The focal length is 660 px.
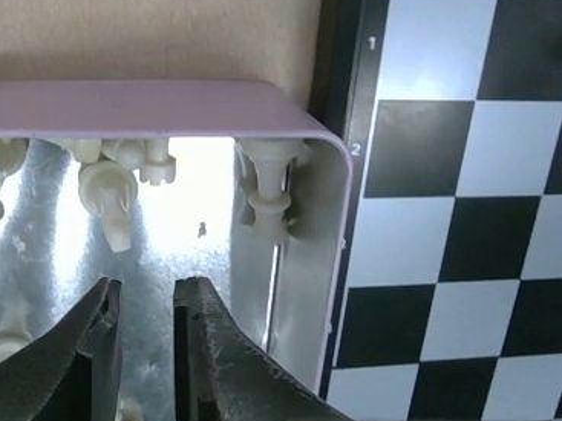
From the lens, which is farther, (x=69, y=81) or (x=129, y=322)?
(x=129, y=322)

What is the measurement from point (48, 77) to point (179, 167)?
4.8 cm

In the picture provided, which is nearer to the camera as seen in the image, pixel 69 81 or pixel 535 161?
pixel 69 81

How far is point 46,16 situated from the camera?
0.175m

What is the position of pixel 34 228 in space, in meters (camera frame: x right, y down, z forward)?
(-0.076, 0.006, 0.195)

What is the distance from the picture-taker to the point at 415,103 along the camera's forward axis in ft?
0.662

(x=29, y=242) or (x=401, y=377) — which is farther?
(x=401, y=377)

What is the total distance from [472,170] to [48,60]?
0.442 ft

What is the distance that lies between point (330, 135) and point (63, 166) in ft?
0.269

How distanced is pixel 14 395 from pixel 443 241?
0.171m

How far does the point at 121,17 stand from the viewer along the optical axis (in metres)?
0.181

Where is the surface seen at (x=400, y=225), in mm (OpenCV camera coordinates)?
(37, 5, 218)

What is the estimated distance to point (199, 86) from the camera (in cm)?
18.4

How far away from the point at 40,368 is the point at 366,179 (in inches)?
5.42

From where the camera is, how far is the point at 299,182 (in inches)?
7.86

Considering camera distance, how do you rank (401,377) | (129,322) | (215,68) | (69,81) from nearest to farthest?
(69,81) → (215,68) → (129,322) → (401,377)

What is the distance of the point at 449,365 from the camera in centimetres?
24.9

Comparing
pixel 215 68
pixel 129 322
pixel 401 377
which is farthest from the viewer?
pixel 401 377

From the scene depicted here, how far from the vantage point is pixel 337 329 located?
229mm

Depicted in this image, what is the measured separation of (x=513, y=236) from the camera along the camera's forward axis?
23.3cm

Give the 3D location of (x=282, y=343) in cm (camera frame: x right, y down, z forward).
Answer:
(0.0, 4.4, 22.3)

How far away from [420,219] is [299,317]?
51mm

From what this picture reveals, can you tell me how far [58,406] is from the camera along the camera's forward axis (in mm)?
75
